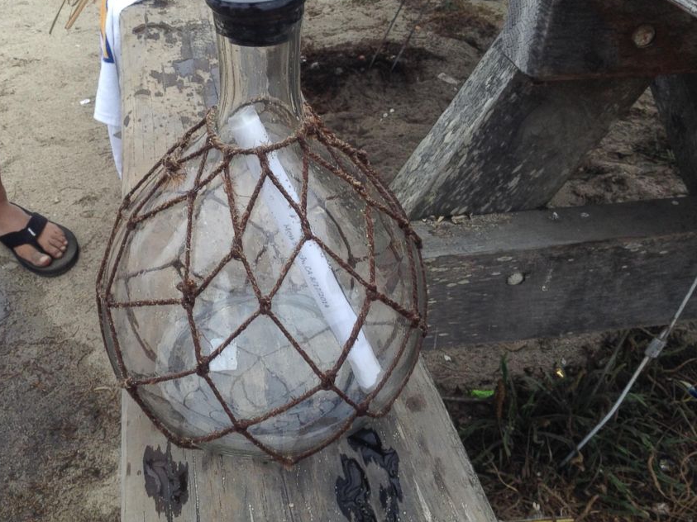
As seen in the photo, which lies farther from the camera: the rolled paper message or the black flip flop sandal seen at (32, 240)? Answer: the black flip flop sandal
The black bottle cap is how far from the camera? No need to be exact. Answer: 706 millimetres
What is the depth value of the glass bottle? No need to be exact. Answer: 815 millimetres
